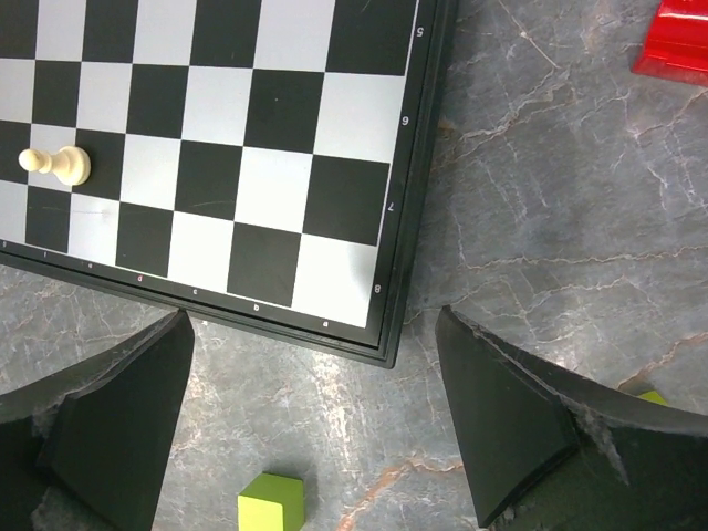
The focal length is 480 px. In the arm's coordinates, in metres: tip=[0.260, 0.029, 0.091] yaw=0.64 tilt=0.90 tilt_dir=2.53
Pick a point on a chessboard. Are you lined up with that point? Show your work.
Chessboard: at (243, 107)
Going straight down, the gripper lands at: (368, 299)
Offset right in the picture ≈ -0.060 m
Offset up in the picture ≈ 0.087 m
Picture right, in the arm's axes = (cos(yaw), sin(yaw)) = (cos(0.64), sin(0.64)) = (0.802, 0.597)
Picture up, in the arm's axes = (-sin(yaw), cos(yaw)) = (-0.597, 0.802)
Move = offset right × picture right + offset up × picture up = -0.060 × (0.802, 0.597) + 0.087 × (-0.597, 0.802) = (-0.100, 0.034) m
Goal = tip + move = (0.260, 0.029) + (-0.100, 0.034) = (0.160, 0.063) m
Length of the move = √((-0.100)² + 0.034²) = 0.106 m
Lined up (within 0.02 m)? 0.106 ≥ 0.02, so no
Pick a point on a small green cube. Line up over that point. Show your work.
Small green cube: at (273, 495)
Going straight down, the gripper lands at: (368, 299)
Offset right in the picture ≈ -0.049 m
Offset up in the picture ≈ -0.099 m
Picture right, in the arm's axes = (cos(yaw), sin(yaw)) = (cos(0.64), sin(0.64)) = (0.802, 0.597)
Picture up, in the arm's axes = (-sin(yaw), cos(yaw)) = (-0.597, 0.802)
Move = offset right × picture right + offset up × picture up = -0.049 × (0.802, 0.597) + (-0.099) × (-0.597, 0.802) = (0.020, -0.109) m
Goal = tip + move = (0.260, 0.029) + (0.020, -0.109) = (0.280, -0.080) m
Length of the move = √(0.020² + (-0.109)²) = 0.111 m
Lined up before moving (within 0.02 m)? 0.111 ≥ 0.02, so no
